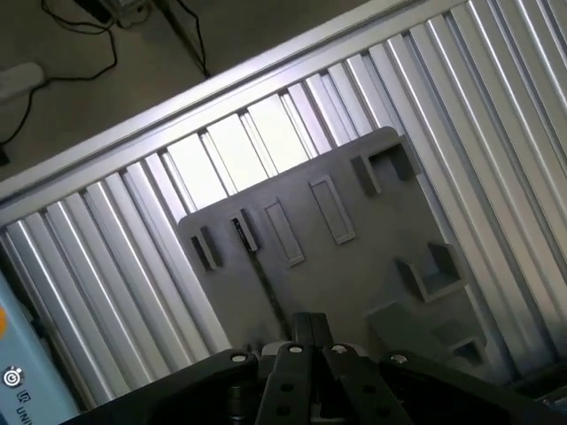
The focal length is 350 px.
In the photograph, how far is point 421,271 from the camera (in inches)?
11.94

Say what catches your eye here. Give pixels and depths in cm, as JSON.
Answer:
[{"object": "ram", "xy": [257, 270], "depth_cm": 30.3}, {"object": "grey holder", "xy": [354, 265], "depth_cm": 30.2}]

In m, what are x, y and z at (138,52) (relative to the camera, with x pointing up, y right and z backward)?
(0.545, -0.479, -1.148)

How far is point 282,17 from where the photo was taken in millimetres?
1099

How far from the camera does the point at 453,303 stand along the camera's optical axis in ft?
0.998

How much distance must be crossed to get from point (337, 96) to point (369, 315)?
0.641 feet

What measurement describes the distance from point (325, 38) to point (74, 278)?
0.309 meters

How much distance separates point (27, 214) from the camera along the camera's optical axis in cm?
31.0

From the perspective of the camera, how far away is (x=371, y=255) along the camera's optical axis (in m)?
0.302

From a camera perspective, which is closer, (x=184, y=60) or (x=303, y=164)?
(x=303, y=164)

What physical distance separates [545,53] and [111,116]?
1.182m

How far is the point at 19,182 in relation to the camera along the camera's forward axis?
307 millimetres

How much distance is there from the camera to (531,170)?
0.309 m

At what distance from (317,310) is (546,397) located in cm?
20.4

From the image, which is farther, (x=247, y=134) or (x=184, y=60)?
(x=184, y=60)

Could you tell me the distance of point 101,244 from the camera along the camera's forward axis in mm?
310

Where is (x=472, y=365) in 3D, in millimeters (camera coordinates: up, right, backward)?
(-118, 151, -274)
